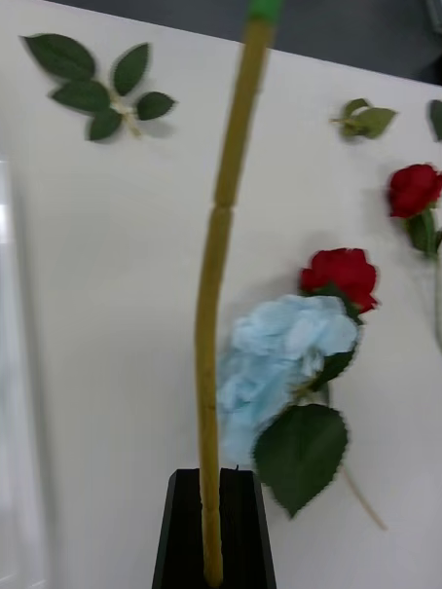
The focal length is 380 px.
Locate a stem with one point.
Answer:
[211, 271]

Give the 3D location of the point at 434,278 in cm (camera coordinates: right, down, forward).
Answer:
(31.8, -2.3, 56.7)

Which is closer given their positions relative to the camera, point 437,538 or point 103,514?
point 103,514

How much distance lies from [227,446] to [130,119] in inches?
13.77

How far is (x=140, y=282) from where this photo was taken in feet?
1.215

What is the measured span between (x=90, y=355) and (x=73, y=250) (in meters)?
0.097

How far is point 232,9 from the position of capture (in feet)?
5.167

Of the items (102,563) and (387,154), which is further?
(387,154)

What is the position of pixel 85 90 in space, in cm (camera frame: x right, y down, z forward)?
(-13.6, -20.6, 37.6)

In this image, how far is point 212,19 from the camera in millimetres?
1521

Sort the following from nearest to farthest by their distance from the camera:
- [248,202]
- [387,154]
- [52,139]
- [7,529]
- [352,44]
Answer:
[7,529], [52,139], [248,202], [387,154], [352,44]

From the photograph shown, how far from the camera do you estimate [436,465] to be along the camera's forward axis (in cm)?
49.1

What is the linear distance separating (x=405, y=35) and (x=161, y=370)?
8.328 feet

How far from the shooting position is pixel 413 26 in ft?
7.031

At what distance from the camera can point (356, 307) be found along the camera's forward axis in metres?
0.398

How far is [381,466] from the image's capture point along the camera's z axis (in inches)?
17.79

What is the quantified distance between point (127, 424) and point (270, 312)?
6.61 inches

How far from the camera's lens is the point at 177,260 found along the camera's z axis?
392 millimetres
